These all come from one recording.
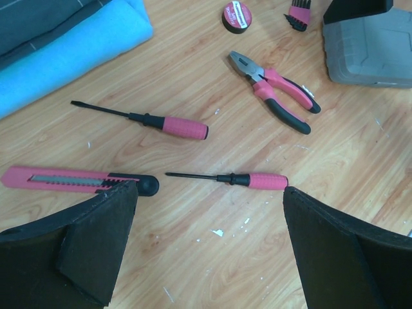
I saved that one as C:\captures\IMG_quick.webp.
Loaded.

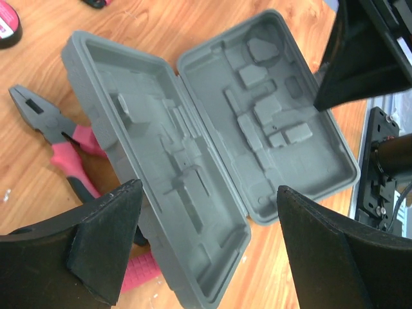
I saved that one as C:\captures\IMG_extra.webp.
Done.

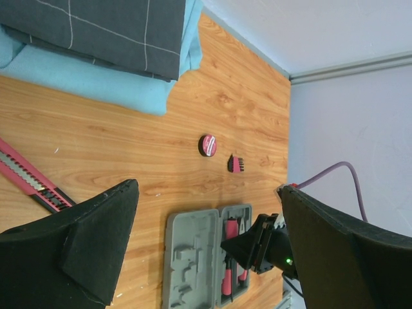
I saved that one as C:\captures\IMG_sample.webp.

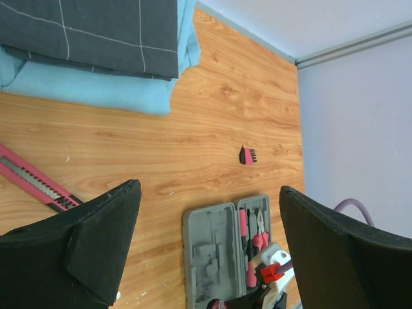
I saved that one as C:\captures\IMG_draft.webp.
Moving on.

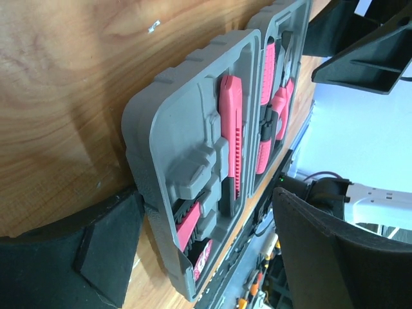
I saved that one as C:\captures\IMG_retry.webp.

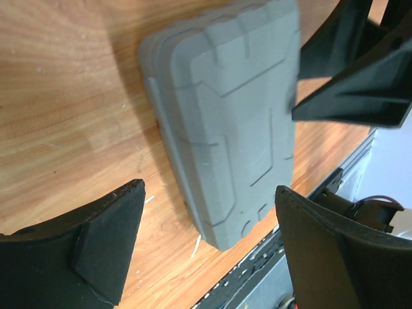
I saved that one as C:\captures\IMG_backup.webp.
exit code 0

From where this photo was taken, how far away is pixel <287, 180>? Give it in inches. Roughly 10.6 inches.
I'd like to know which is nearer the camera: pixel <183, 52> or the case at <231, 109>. Pixel <183, 52>.
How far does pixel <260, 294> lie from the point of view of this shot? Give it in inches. Roughly 20.2 inches.
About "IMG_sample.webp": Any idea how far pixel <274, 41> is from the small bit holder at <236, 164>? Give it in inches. Roughly 13.5 inches.
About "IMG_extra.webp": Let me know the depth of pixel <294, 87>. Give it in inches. Roughly 10.6 inches.
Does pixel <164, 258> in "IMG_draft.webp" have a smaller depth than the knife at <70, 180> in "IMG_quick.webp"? Nope.
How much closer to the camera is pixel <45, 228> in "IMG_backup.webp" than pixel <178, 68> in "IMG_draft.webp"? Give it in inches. 12.9 inches.
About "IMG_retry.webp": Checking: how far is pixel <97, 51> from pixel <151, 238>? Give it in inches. Roughly 5.1 inches.
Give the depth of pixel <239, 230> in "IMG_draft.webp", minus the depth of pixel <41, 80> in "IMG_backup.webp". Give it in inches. 14.7 inches.
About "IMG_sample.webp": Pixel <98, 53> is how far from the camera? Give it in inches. Roughly 11.1 inches.
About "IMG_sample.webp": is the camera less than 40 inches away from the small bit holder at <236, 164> Yep.
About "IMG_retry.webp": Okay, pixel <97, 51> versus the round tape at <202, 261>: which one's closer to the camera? Pixel <97, 51>.
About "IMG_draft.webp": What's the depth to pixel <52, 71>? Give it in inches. Roughly 10.5 inches.
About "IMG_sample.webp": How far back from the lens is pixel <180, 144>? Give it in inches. Roughly 17.5 inches.
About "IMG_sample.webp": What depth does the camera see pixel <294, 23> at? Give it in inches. Roughly 22.2 inches.
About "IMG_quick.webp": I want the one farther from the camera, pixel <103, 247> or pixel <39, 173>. Pixel <39, 173>.
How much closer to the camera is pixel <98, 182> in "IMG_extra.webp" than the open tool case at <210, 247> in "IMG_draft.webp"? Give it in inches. 8.9 inches.
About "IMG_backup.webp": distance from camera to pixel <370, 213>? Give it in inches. Roughly 17.2 inches.
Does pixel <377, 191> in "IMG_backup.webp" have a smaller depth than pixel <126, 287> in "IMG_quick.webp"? Nope.
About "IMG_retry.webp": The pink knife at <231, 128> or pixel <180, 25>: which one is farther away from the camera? The pink knife at <231, 128>.
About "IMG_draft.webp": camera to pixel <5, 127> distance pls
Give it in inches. Roughly 10.3 inches.
